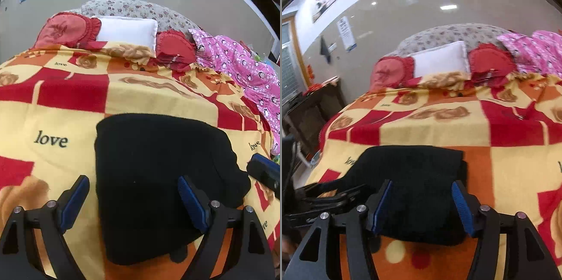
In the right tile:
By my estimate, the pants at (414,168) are 18.6 centimeters from the camera.
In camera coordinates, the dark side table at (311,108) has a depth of 173.3 centimeters.
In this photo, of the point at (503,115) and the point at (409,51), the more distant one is the point at (409,51).
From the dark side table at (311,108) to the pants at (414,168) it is 261.6 centimeters.
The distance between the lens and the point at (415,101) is 69.7 centimeters.
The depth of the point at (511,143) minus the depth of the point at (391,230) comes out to 8.2 centimeters.
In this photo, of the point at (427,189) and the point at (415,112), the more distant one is the point at (415,112).
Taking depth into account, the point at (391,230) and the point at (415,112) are 41.5 centimeters apart.
